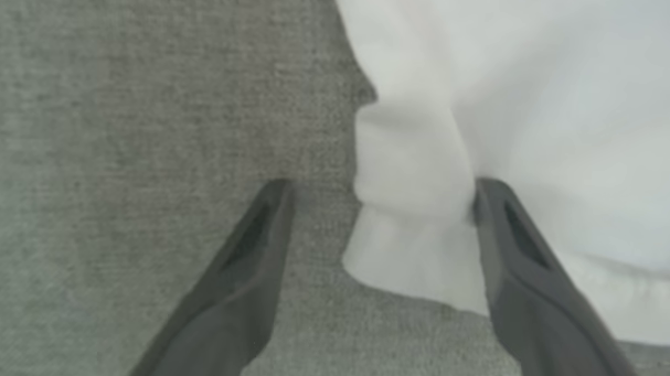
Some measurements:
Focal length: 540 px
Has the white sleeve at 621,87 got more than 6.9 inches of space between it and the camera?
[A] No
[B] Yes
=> A
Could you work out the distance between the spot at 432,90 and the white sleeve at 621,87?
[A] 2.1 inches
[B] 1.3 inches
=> B
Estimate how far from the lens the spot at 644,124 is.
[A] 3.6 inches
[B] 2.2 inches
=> A
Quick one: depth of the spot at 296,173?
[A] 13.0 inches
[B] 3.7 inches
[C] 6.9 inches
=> B
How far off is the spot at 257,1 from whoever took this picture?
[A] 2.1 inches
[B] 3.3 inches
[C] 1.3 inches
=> B
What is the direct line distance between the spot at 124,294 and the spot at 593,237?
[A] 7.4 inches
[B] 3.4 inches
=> B
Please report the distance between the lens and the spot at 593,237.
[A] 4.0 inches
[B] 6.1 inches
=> A
